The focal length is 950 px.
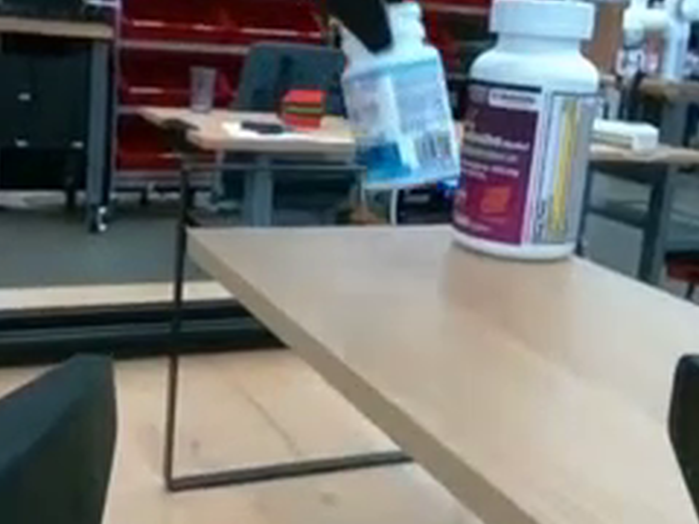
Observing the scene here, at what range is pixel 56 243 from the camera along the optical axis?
3.484 meters

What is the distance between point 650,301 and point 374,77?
162 millimetres

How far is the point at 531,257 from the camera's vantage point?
483mm

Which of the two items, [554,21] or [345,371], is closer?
[345,371]

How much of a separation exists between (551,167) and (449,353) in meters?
0.166

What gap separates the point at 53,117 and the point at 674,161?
7.393 ft

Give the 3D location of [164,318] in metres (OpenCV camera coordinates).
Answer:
(-0.143, 0.043, 0.719)

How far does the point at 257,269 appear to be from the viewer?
420mm

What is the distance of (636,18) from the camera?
3228mm

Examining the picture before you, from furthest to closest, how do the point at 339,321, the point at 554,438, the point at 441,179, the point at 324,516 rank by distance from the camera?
the point at 324,516 → the point at 441,179 → the point at 339,321 → the point at 554,438

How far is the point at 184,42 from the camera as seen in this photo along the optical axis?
3.893 meters

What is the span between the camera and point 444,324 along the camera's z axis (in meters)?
0.369

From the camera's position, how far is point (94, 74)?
3.599 m

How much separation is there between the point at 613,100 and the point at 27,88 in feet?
7.154

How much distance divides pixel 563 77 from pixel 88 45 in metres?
3.424

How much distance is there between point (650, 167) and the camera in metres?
3.211

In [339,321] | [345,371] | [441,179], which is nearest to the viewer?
[345,371]

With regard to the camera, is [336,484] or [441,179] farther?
[336,484]

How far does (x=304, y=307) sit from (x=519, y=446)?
13.1cm

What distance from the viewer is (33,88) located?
11.561 feet

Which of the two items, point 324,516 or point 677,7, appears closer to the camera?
point 324,516

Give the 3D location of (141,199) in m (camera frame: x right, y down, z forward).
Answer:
(-0.893, -0.269, 3.979)

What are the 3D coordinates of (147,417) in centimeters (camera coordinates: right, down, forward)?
(-12.8, 9.8, 59.2)
